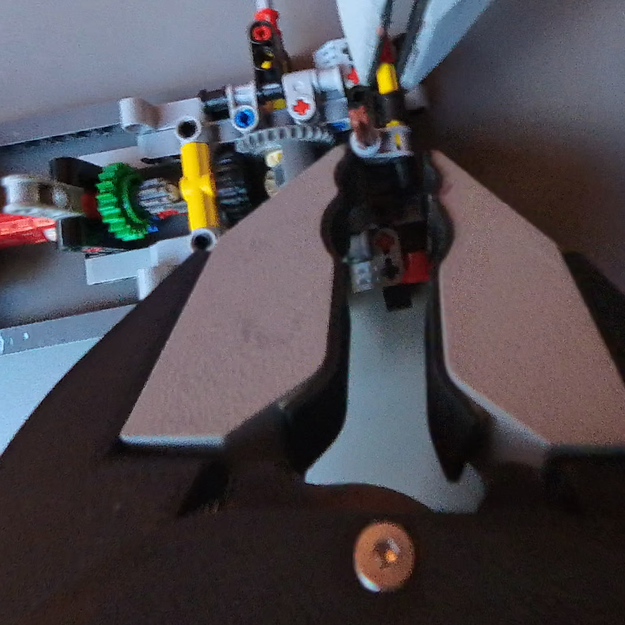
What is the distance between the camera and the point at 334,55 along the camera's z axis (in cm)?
13.4

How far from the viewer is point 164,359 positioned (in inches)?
3.21

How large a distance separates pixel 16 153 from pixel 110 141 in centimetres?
3.4

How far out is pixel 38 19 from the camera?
17.6 centimetres

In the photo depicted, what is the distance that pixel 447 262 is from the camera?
0.298 feet

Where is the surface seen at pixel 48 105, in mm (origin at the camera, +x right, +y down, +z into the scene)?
(-88, -72, 177)

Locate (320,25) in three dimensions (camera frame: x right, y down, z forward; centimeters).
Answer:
(0.2, -9.9, 15.9)

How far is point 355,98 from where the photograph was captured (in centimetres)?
12.9

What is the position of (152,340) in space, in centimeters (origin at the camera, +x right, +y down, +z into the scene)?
(-2.3, 0.3, 8.4)

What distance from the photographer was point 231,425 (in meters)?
0.072

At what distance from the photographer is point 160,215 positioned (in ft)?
0.507

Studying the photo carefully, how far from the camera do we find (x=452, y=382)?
0.237ft

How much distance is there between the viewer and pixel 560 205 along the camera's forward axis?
15.0cm
